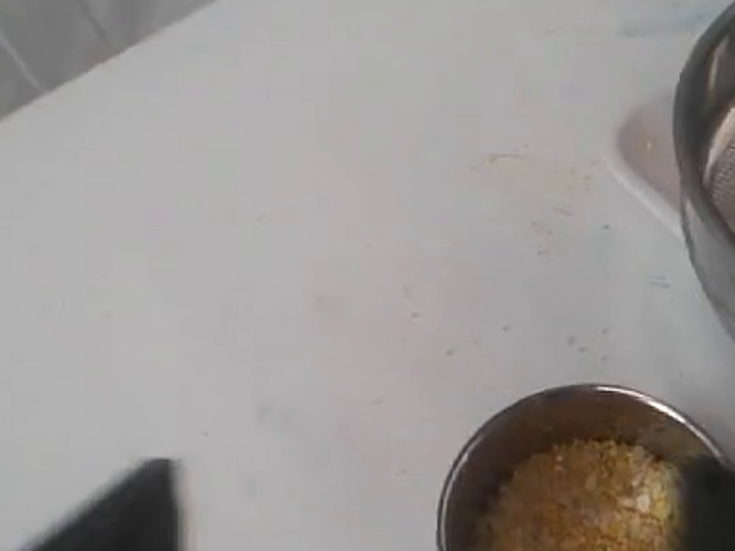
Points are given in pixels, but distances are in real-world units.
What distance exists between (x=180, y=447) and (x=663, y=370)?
174mm

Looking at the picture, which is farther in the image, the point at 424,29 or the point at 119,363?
the point at 424,29

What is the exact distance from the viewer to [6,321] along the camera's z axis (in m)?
0.419

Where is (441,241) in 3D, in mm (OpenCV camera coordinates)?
(30, -14, 373)

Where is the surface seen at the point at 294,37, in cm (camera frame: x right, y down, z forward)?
(-3.8, -12.5, 49.4)

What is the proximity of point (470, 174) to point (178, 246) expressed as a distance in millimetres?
131

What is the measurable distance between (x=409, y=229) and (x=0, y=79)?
275 millimetres

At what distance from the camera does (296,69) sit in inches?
18.67

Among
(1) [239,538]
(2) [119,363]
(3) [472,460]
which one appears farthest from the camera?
(2) [119,363]

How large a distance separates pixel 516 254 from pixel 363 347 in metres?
0.069

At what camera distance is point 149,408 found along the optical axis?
36.3 centimetres

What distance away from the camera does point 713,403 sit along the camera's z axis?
0.296 m

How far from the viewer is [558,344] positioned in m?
0.327

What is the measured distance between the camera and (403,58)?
45.2 cm

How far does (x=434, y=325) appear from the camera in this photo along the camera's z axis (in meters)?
0.349

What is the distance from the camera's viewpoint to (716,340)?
310 mm

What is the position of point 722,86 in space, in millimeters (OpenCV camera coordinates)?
(129, -69, 337)

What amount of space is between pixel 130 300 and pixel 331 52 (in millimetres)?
164

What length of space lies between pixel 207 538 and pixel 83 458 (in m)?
0.066

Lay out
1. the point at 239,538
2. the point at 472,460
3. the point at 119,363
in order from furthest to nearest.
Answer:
the point at 119,363, the point at 239,538, the point at 472,460

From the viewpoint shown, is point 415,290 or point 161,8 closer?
point 415,290

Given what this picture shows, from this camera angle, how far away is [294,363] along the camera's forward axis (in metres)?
0.356

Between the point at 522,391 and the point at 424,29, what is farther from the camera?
the point at 424,29
